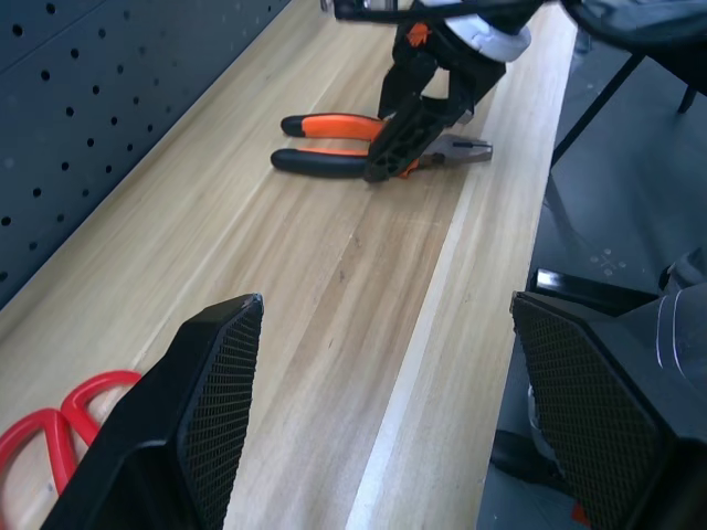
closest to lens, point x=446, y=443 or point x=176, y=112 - point x=446, y=443
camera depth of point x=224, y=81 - 383 mm
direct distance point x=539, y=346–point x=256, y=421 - 164 mm
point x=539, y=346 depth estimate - 94 mm
